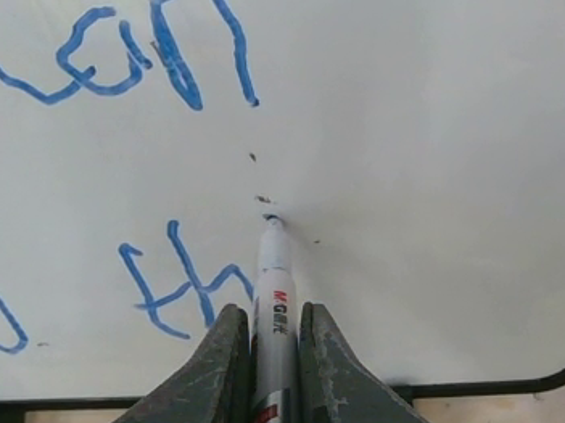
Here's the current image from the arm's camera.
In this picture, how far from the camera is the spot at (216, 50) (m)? Maybe 0.167 metres.
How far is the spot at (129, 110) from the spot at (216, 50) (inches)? My estimate is 1.2 inches.
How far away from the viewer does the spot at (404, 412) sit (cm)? Around 8.8 centimetres.
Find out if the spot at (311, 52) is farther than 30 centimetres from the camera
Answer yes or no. No.
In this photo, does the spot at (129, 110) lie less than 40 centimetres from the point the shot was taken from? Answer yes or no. Yes.
